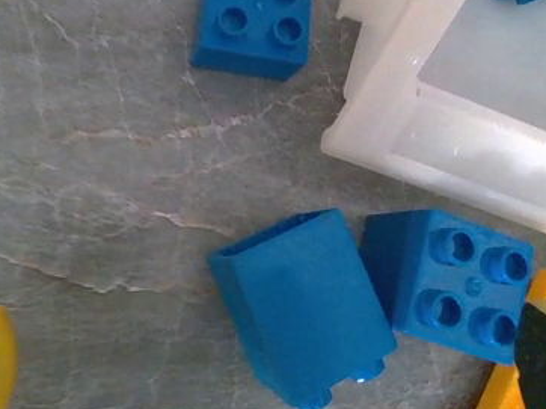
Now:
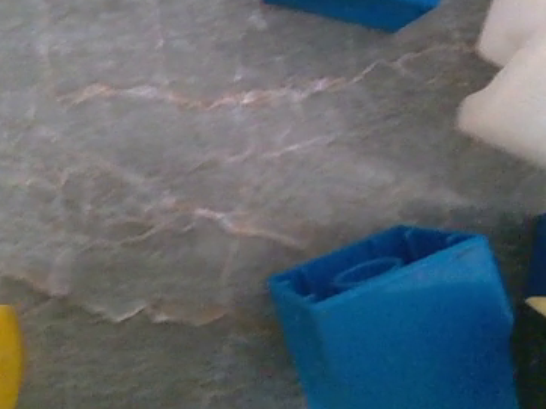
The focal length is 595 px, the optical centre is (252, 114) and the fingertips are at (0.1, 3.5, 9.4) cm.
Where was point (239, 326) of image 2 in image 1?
[189, 291]
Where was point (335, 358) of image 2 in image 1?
[250, 295]
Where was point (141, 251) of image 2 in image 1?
[116, 243]
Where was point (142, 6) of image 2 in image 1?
[107, 74]
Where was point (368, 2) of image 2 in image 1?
[262, 63]
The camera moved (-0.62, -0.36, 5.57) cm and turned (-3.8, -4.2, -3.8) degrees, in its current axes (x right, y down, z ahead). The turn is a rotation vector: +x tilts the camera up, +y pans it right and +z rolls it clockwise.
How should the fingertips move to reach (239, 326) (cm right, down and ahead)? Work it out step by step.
In image 1: (189, 291)
Lens distortion: small
With the camera's turn undone = (189, 291) rotated by (3.8, 4.2, 3.8) degrees = (224, 245)
Disparity in y = 245 - 326 = -81 px
Pixels from centre = 245 - 114 = 131 px
Depth = (focal length × move down - pixels from centre × move ahead) / disparity = (595 × (-0.36) - 131 × 5.57) / (-81) = (-214.2 - 729.67) / (-81) = -943.87 / (-81) = 11.7 cm
Right of the camera = (x - centre x) × depth / focal length = (239 - 252) × 11.7 / 595 = -0.3 cm
Down from the camera = (y - centre y) × depth / focal length = (326 - 114) × 11.7 / 595 = 4.2 cm
From the fingertips = (right, down, depth) - fingertips = (-0.3, 4.2, 11.7) - (0.1, 3.5, 9.4) = (-0.4, 0.7, 2.3) cm
Between the fingers? no
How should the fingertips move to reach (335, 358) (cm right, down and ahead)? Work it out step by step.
In image 1: (250, 295)
Lens distortion: small
With the camera's turn undone = (250, 295) rotated by (3.8, 4.2, 3.8) degrees = (283, 254)
Disparity in y = 254 - 358 = -104 px
Pixels from centre = 254 - 114 = 140 px
Depth = (focal length × move down - pixels from centre × move ahead) / disparity = (595 × (-0.36) - 140 × 5.57) / (-104) = (-214.2 - 779.8) / (-104) = -994 / (-104) = 9.6 cm
Right of the camera = (x - centre x) × depth / focal length = (335 - 252) × 9.6 / 595 = 1.3 cm
Down from the camera = (y - centre y) × depth / focal length = (358 - 114) × 9.6 / 595 = 3.9 cm
From the fingertips = (right, down, depth) - fingertips = (1.3, 3.9, 9.6) - (0.1, 3.5, 9.4) = (1.2, 0.4, 0.2) cm
Between the fingers? yes
